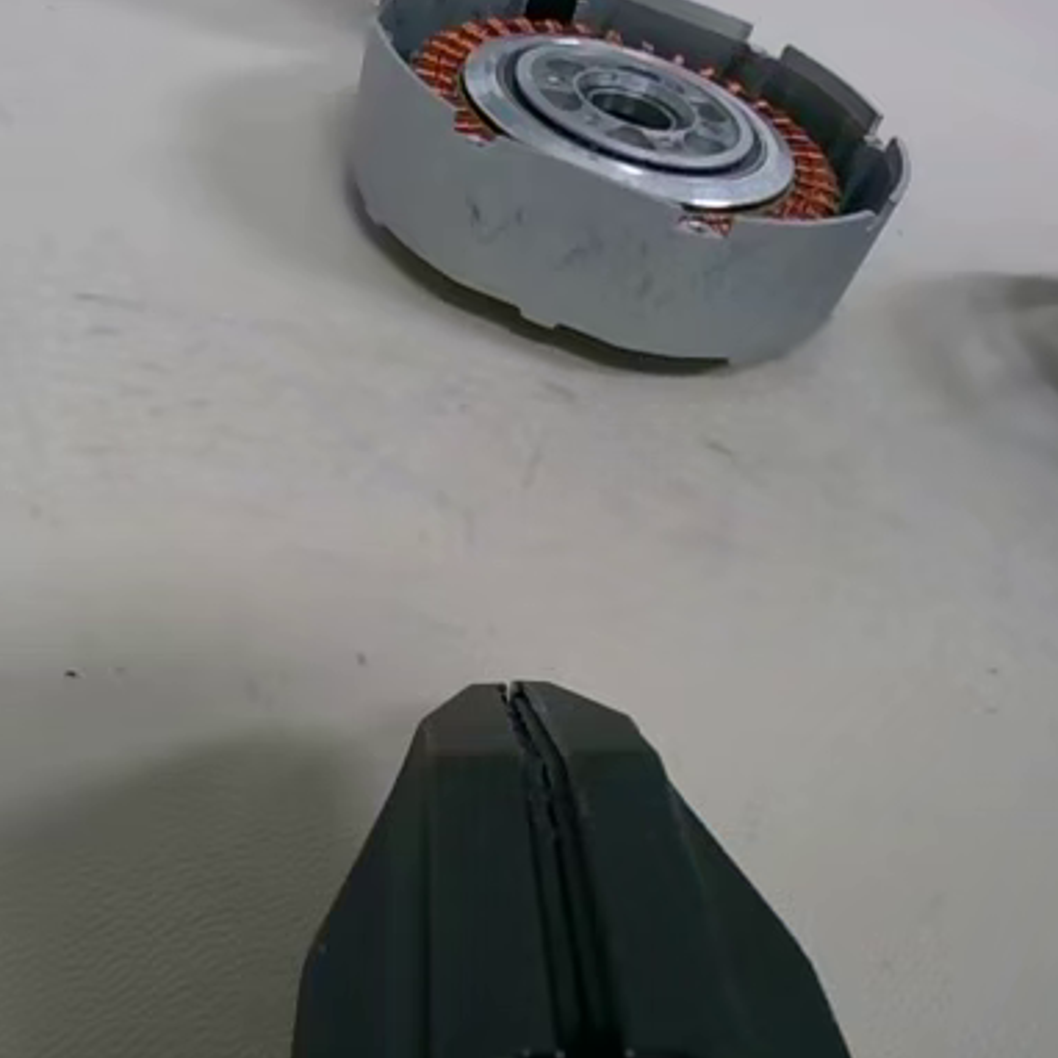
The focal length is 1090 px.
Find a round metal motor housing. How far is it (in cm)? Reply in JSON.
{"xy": [574, 214], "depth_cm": 15.9}
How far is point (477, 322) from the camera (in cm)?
17.6
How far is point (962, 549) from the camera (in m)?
0.163
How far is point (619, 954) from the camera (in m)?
0.062
